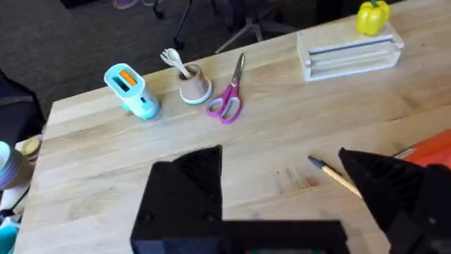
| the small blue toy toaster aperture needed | 6.2 centimetres. |
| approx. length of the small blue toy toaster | 14.9 centimetres. |
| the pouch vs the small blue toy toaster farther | The small blue toy toaster. |
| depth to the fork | 55.0 centimetres. |
